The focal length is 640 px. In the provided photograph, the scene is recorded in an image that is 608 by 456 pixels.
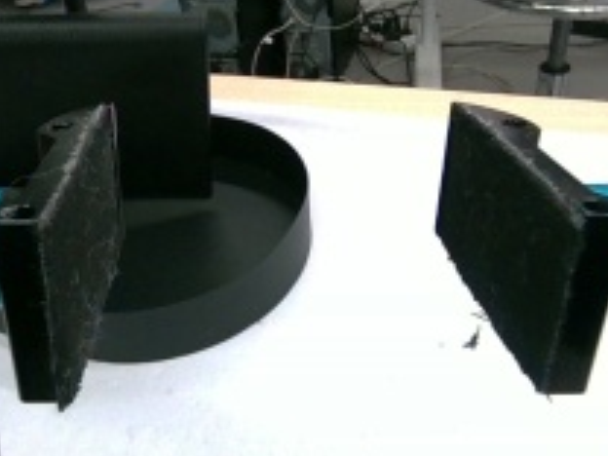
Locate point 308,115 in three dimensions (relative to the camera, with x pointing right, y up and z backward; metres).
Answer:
(0.002, 0.073, -0.410)

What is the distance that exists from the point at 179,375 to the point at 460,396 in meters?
0.105

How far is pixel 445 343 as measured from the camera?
260 millimetres

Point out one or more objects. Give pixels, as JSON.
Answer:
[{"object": "tray", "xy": [241, 261]}]

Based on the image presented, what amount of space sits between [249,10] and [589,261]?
64.75 inches

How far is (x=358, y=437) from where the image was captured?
0.228 meters

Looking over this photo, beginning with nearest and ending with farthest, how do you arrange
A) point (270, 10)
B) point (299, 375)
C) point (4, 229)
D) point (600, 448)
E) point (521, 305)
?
point (4, 229) → point (521, 305) → point (600, 448) → point (299, 375) → point (270, 10)

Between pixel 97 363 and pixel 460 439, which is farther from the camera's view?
pixel 97 363

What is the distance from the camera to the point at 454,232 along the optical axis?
0.373ft

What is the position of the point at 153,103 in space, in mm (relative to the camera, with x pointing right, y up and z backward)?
(-70, 58, -286)

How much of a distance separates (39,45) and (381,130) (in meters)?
0.206

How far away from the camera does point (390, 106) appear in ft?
1.428

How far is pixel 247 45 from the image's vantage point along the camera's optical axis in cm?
164.8

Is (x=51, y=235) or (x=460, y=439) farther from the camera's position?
(x=460, y=439)

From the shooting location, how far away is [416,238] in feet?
1.012

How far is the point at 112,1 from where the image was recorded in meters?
2.663

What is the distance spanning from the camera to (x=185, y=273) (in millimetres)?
297

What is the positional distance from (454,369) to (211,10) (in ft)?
4.865
